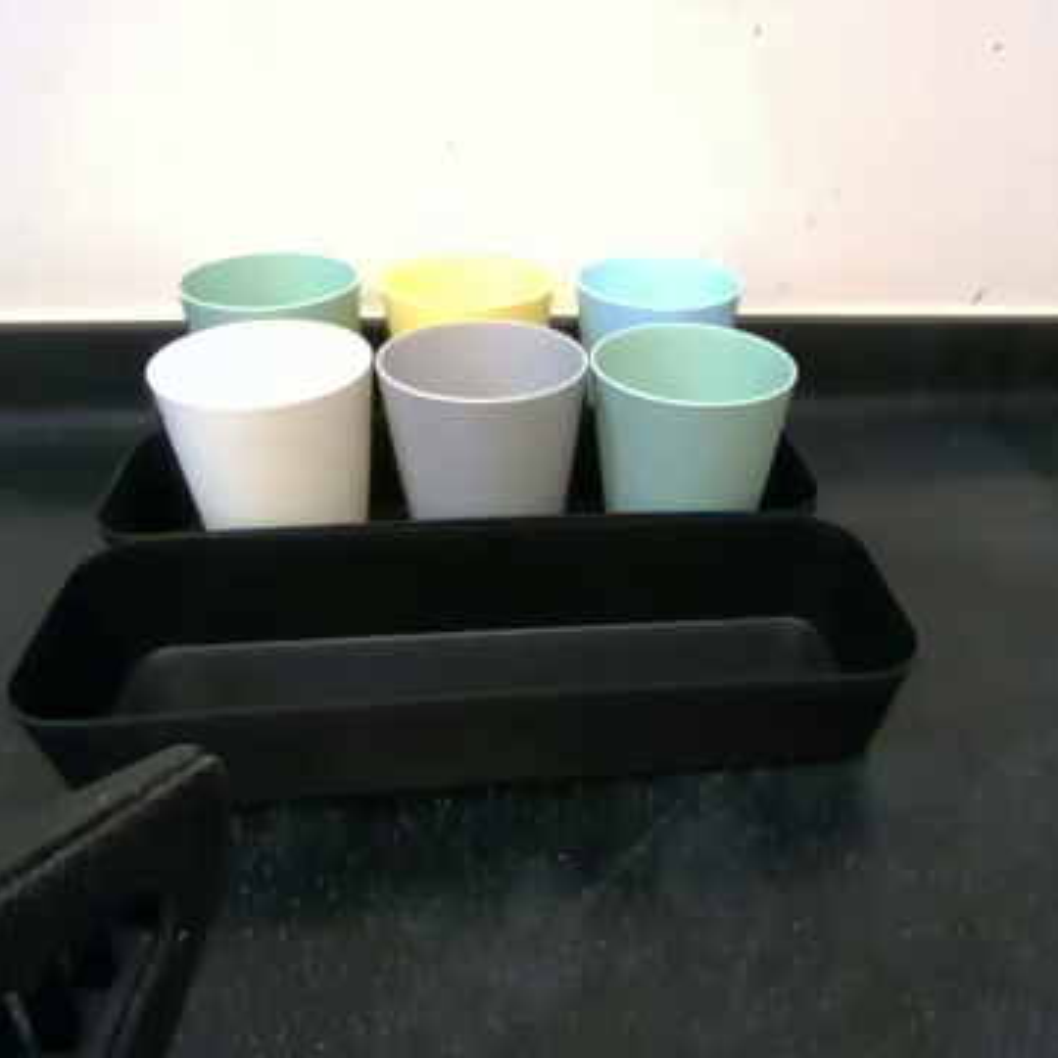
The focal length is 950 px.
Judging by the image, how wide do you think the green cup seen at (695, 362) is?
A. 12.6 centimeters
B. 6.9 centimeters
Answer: B. 6.9 centimeters
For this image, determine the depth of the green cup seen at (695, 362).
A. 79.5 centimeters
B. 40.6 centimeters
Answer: B. 40.6 centimeters
